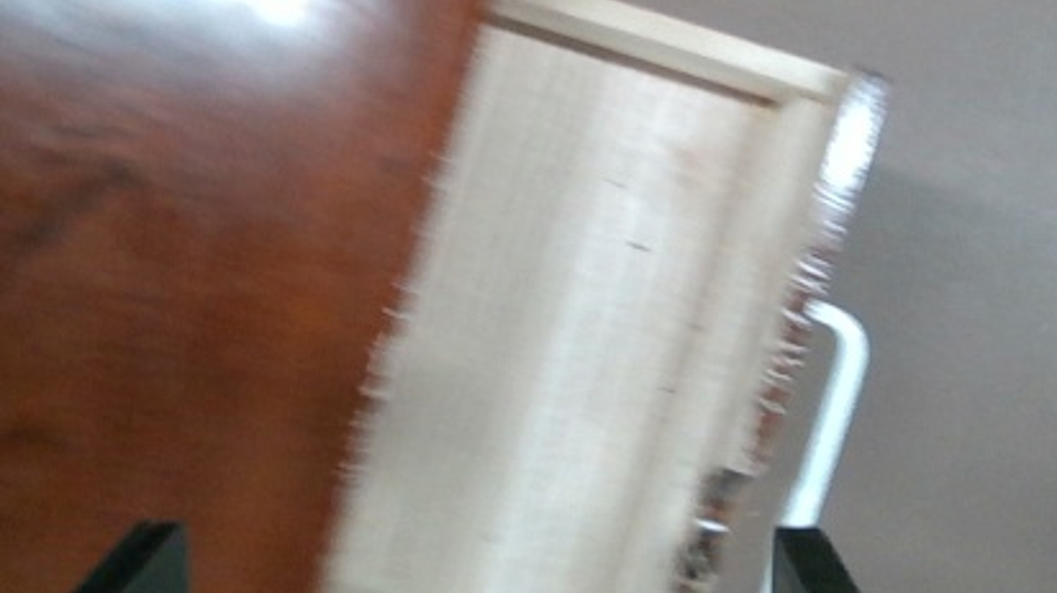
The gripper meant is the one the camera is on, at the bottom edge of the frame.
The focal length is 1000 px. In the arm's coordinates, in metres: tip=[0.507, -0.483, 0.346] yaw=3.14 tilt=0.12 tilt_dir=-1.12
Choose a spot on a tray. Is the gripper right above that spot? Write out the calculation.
Tray: at (560, 422)
Spot straight below the gripper: (548, 367)
Error right in the image ≈ 0.004 m
Error up in the image ≈ -0.022 m
Image right, in the arm's axes = (cos(yaw), sin(yaw)) = (cos(3.14), sin(3.14)) = (-1.000, 0.002)
Image up, in the arm's axes = (-sin(yaw), cos(yaw)) = (-0.002, -1.000)
Move = error right · image right + error up · image up = 0.004 · (-1.000, 0.002) + (-0.022) · (-0.002, -1.000) = (-0.004, 0.022) m
Target = tip + move = (0.507, -0.483) + (-0.004, 0.022) = (0.503, -0.461) m
Distance to move = √((-0.004)² + 0.022²) = 0.022 m
Lined up (within 0.02 m)? 0.022 ≥ 0.02, so no
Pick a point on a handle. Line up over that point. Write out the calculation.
Handle: at (817, 473)
Spot straight below the gripper: (548, 367)
Error right in the image ≈ 0.131 m
Error up in the image ≈ -0.076 m
Image right, in the arm's axes = (cos(yaw), sin(yaw)) = (cos(3.14), sin(3.14)) = (-1.000, 0.002)
Image up, in the arm's axes = (-sin(yaw), cos(yaw)) = (-0.002, -1.000)
Move = error right · image right + error up · image up = 0.131 · (-1.000, 0.002) + (-0.076) · (-0.002, -1.000) = (-0.131, 0.076) m
Target = tip + move = (0.507, -0.483) + (-0.131, 0.076) = (0.376, -0.407) m
Distance to move = √((-0.131)² + 0.076²) = 0.151 m
Lined up before the move (within 0.02 m)? 0.151 ≥ 0.02, so no
